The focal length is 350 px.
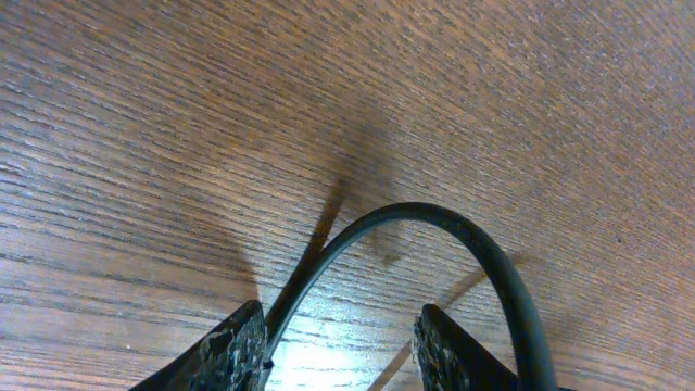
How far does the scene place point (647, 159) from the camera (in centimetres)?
12.5

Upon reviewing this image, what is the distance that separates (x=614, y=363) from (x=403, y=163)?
154 mm

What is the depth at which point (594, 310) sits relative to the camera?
0.475ft

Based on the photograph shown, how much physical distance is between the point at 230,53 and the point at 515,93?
7.7cm

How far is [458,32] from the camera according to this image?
90 millimetres

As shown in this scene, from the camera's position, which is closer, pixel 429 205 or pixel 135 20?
pixel 135 20

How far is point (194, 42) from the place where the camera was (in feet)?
0.24

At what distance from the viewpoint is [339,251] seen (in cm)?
9.9

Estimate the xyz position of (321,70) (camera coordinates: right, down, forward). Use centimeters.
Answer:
(-0.6, -3.0, 8.3)

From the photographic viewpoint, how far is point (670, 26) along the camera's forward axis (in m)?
0.11

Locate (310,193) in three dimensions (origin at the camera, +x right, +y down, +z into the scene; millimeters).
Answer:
(-10, -1, 93)

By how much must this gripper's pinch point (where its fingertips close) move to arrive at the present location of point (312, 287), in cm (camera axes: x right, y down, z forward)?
(-0.9, -0.7, 0.7)

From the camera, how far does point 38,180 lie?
0.244 feet

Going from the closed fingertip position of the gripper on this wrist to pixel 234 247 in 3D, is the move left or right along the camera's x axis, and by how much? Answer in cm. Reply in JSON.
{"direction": "left", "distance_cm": 2.9}

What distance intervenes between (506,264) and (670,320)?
15.9 centimetres

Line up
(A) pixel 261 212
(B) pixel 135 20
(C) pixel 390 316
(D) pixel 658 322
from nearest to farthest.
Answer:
(B) pixel 135 20
(A) pixel 261 212
(C) pixel 390 316
(D) pixel 658 322

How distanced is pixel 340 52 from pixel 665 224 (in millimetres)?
147

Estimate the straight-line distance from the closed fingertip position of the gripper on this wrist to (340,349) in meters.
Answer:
0.02

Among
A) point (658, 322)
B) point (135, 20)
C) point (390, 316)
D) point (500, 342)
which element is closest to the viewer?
point (135, 20)

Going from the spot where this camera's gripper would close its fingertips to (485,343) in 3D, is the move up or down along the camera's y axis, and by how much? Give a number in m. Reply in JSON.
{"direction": "down", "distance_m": 0.022}

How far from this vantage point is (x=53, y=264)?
80 mm

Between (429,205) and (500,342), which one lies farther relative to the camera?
(500,342)

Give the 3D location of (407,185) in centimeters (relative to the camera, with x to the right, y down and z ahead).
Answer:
(1.7, -0.3, 10.0)

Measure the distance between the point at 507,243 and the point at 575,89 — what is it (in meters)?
0.05

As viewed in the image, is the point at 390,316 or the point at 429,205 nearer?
the point at 429,205

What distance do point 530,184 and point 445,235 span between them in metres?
0.03

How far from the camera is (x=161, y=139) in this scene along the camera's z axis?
0.257 feet
